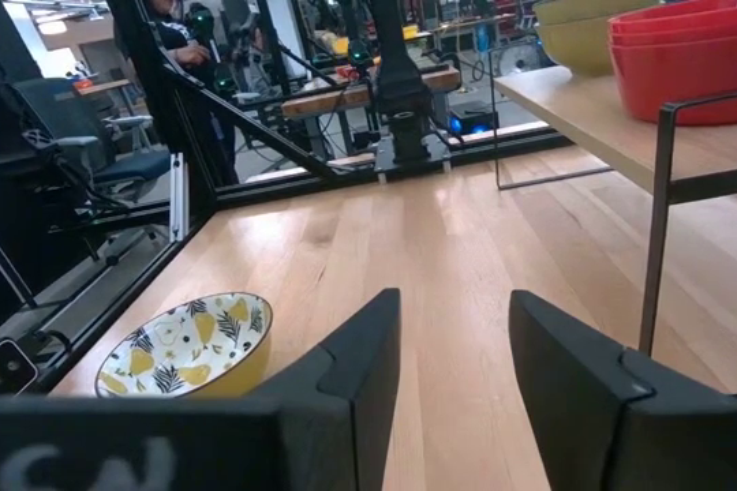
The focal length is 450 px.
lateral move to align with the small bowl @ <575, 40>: Right 145 millimetres
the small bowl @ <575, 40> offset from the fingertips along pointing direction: 378 millimetres
